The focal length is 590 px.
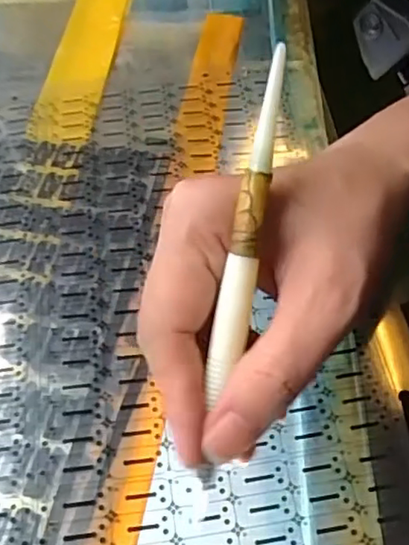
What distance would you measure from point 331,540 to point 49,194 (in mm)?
186

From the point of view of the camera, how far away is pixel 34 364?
0.221 m

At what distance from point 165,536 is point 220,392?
0.174 feet

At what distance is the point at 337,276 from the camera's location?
17.8cm

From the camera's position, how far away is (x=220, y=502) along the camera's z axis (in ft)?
0.637

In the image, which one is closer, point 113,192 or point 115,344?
point 115,344

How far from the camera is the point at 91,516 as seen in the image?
0.622 ft

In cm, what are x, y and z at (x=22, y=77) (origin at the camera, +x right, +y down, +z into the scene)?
(-10.0, -10.7, 33.1)

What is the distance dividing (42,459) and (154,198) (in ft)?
0.401

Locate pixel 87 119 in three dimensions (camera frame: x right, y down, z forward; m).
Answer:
(-0.058, -0.076, 0.299)

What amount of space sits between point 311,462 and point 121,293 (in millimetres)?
99

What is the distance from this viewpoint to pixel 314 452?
20.1 cm

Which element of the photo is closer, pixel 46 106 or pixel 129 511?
pixel 129 511

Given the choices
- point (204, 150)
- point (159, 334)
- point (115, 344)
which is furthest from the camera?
point (204, 150)

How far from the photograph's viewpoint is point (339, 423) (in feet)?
0.675

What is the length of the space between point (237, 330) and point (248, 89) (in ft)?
0.575

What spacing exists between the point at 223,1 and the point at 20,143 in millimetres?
444

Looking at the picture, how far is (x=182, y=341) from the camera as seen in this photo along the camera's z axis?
0.581ft

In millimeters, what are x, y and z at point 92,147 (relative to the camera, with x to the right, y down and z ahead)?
(-54, -60, 288)

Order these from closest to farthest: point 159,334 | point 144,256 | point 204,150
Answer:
point 159,334 < point 144,256 < point 204,150

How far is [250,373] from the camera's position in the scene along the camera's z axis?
0.171 metres

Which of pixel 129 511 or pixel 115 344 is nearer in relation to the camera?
pixel 129 511

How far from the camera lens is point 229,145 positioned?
0.288 metres
